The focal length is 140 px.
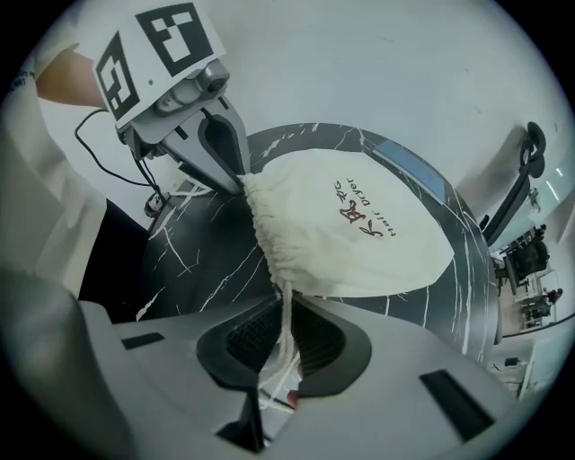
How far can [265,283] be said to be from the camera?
133mm

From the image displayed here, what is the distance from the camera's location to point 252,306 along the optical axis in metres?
0.08

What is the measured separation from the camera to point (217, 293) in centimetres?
12.5

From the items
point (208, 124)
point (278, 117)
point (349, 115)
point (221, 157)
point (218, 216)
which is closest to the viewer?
point (208, 124)

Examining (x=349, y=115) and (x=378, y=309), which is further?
(x=349, y=115)

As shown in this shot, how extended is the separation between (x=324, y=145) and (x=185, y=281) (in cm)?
34.7

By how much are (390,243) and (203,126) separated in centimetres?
24.0

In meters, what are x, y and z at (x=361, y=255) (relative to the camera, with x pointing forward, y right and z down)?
(0.136, 0.083, 0.029)

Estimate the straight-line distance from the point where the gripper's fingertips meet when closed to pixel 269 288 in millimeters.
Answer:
26

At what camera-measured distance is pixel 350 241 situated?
0.463 feet

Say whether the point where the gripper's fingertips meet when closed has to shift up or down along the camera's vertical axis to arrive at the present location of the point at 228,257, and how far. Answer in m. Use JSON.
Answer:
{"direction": "up", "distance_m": 0.021}

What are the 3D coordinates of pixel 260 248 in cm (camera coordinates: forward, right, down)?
(15.0, -2.9, 2.1)

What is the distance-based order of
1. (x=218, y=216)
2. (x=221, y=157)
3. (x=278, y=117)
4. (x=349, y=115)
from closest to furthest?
1. (x=221, y=157)
2. (x=218, y=216)
3. (x=349, y=115)
4. (x=278, y=117)

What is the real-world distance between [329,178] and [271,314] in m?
0.18

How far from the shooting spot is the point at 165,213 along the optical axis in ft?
0.57

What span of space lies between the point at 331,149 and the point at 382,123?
27.0cm

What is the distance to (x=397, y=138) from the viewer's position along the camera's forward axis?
1.094ft

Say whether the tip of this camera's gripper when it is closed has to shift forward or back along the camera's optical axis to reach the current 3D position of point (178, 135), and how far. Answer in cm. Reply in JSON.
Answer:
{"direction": "back", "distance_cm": 2.4}

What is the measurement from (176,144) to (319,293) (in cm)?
19.0

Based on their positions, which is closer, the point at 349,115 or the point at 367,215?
the point at 367,215

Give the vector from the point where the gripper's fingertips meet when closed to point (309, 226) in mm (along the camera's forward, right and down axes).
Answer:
(40, 32, -56)

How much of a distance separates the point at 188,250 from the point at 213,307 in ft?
0.26

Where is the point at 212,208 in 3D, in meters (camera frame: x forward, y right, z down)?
(0.176, -0.104, -0.029)

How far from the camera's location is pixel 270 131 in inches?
11.68

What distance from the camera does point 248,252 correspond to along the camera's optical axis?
5.82 inches

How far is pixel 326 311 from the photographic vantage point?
0.07 meters

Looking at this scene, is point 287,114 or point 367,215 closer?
point 367,215
